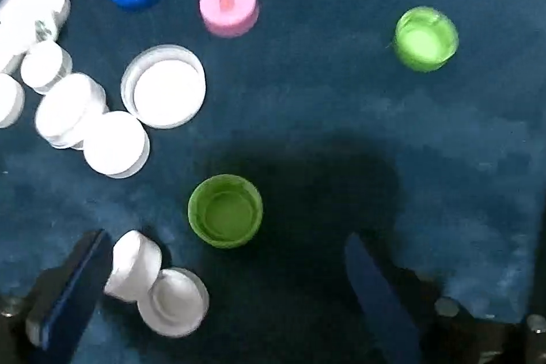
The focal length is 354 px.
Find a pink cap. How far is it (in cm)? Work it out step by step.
Pixel: (228, 4)
Edges: (199, 10), (258, 3)
Size in the image = √((258 - 199)² + (10 - 3)²) = 59 px
Real size ≈ 3.0 cm
Distance from the camera = focal length × real size / size in the image = 354 × 3.0 / 59 = 18.0 cm
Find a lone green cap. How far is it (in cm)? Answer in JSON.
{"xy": [426, 38], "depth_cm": 14.5}
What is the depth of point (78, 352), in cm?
15.3
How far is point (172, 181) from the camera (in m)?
0.164
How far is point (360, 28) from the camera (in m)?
0.164
